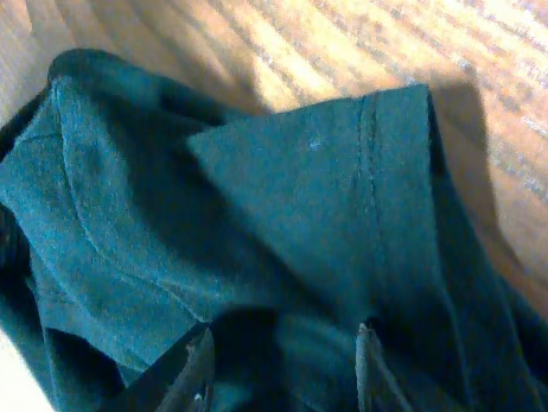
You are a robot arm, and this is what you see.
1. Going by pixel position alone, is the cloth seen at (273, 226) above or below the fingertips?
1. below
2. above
2
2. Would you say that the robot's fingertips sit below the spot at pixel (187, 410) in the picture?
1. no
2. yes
1
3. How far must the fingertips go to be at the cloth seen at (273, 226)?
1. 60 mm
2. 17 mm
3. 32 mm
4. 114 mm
3
